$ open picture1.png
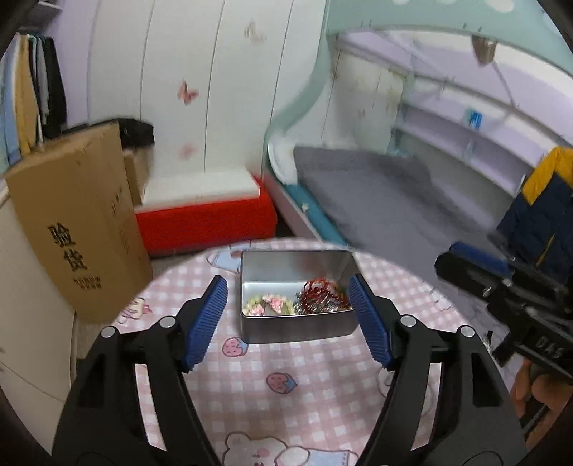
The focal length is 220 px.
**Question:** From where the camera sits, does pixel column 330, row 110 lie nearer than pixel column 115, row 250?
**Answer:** no

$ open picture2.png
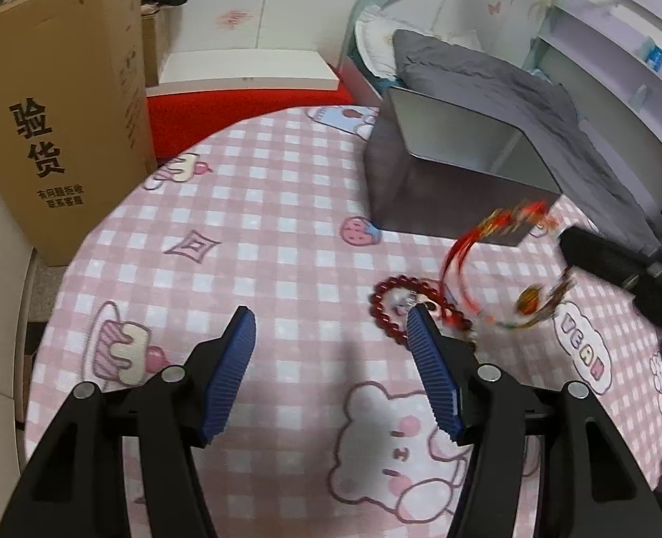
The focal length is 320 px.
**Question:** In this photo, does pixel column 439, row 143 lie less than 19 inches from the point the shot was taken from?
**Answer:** yes

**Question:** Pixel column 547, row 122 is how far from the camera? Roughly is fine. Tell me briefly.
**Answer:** It's roughly 39 inches from the lens.

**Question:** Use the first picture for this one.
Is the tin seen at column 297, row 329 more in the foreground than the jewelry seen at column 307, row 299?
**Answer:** yes

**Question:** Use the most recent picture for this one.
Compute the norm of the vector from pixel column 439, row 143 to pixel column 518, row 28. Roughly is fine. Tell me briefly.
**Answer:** Roughly 69 inches.

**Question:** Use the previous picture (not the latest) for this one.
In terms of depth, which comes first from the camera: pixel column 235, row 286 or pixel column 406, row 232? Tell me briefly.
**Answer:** Pixel column 235, row 286 is nearer.

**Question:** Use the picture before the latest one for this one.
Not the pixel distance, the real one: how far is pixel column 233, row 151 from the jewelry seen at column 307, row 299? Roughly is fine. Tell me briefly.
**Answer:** roughly 48 inches

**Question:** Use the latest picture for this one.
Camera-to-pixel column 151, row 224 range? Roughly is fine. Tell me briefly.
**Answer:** It's 7 inches away.

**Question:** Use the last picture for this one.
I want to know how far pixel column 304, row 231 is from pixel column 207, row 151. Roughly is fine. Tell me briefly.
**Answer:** My estimate is 4 inches.

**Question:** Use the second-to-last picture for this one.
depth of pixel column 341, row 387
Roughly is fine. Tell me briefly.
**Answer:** 8 inches, roughly.

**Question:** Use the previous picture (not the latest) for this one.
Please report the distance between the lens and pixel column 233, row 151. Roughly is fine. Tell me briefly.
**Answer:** It's roughly 52 inches from the lens.

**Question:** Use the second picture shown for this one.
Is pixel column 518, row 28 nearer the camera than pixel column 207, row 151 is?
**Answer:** no

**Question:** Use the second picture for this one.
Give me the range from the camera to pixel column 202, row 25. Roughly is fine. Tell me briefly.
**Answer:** I'd estimate 36 inches.

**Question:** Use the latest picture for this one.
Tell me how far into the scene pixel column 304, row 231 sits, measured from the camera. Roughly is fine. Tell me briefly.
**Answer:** The camera is 8 inches from pixel column 304, row 231.

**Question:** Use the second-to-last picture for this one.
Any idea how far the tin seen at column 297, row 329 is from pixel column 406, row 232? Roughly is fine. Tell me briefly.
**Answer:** Roughly 32 inches.

